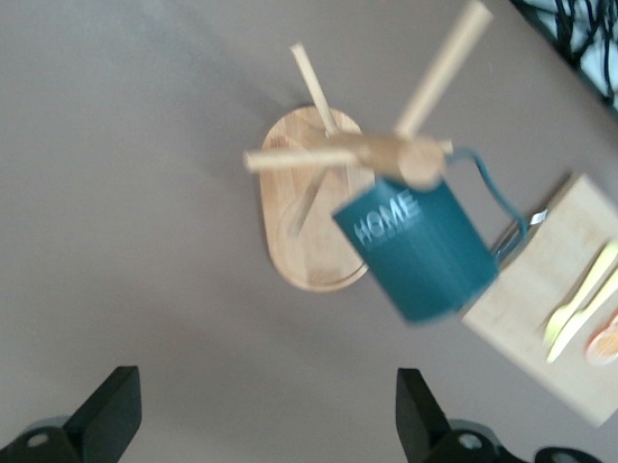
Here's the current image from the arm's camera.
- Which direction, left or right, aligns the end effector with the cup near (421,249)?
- right
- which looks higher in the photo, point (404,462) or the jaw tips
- the jaw tips
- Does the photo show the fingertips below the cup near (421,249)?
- yes
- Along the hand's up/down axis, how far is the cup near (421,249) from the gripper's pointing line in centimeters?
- 4.0 cm up
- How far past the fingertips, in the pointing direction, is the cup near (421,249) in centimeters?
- approximately 11.1 cm
